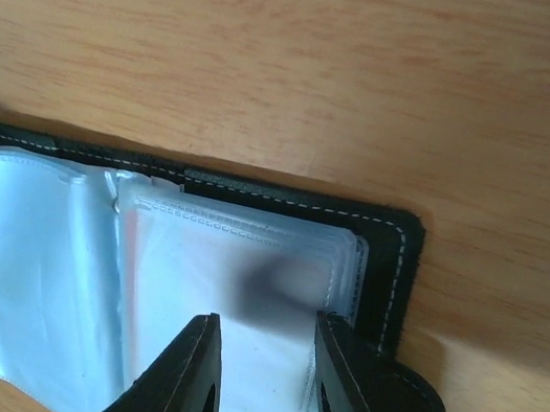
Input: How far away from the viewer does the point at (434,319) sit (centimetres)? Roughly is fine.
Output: The camera depth at the point at (434,319) is 10 cm.
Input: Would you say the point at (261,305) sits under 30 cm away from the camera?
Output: yes
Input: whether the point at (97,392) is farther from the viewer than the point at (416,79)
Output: yes
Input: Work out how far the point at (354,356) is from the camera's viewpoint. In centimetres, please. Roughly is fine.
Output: The photo places the point at (354,356) at a depth of 7 cm.
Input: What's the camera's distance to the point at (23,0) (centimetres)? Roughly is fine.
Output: From where the picture was taken, the point at (23,0) is about 11 cm away.
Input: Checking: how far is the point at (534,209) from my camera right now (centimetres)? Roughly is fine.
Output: The point at (534,209) sits 8 cm from the camera.
